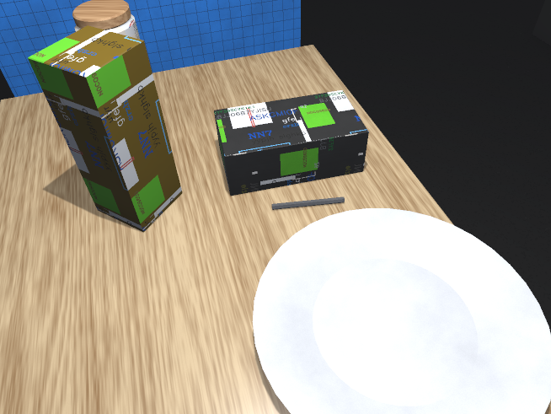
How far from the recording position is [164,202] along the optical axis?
0.511m

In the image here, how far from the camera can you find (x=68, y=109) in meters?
0.403

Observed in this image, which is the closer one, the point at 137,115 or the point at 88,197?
the point at 137,115

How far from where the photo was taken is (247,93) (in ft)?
2.244

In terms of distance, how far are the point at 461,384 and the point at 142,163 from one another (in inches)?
13.89

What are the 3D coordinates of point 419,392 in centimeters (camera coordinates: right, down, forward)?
(11.6, 14.9, 36.5)

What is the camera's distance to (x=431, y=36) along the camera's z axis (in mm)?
2269

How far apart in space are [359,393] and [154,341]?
18.4 cm

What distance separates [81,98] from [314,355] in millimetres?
297

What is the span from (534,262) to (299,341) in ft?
3.807

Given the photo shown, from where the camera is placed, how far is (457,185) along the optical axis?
4.996 ft

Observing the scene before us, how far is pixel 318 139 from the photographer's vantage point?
50.0 centimetres

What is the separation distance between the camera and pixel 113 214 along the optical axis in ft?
1.659

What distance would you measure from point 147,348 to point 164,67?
0.594m

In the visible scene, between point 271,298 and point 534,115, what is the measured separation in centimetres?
177.1

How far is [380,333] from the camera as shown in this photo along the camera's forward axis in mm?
401

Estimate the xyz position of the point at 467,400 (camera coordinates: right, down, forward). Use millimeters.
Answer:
(150, 152, 356)

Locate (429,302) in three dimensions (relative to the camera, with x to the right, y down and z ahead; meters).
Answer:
(0.143, 0.089, 0.421)

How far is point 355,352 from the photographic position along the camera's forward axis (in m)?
0.389
